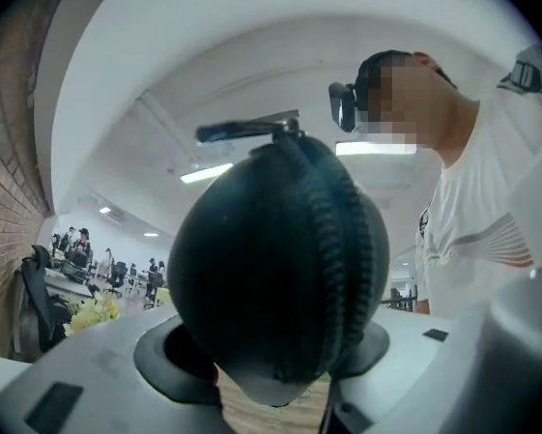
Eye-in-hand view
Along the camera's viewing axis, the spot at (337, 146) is 172 cm out.
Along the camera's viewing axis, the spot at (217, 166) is 211 cm out.
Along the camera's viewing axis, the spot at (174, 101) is 144 cm out.
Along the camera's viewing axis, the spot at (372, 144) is 156 cm out.
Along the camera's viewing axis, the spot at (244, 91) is 148 cm out.
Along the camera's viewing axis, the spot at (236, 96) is 153 cm out.
